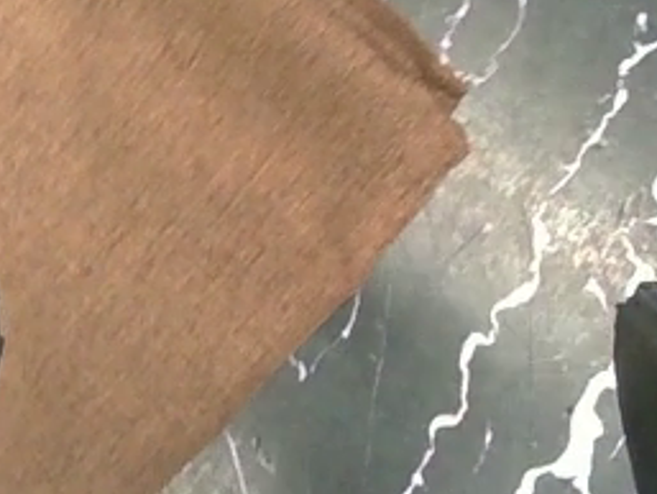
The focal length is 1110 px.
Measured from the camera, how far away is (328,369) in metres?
0.309

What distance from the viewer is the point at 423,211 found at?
0.309 metres

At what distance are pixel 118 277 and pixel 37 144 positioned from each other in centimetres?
4.3

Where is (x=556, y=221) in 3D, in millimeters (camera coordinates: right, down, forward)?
(63, -7, 308)

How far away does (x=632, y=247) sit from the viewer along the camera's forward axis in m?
0.307

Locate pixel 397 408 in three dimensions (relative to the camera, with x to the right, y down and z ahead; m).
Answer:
(0.019, 0.044, 0.309)

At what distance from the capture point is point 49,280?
299 mm

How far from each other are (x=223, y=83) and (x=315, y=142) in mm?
30

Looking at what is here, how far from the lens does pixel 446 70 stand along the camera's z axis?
295 mm

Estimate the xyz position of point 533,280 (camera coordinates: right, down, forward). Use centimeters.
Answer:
(5.7, 0.9, 30.8)

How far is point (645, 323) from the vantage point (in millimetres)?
134

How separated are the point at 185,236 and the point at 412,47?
8.0 cm

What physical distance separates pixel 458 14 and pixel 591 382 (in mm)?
109

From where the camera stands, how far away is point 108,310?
0.297 meters

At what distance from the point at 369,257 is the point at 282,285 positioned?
2.4 cm

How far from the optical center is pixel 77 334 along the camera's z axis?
296 mm

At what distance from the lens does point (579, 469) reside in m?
0.309
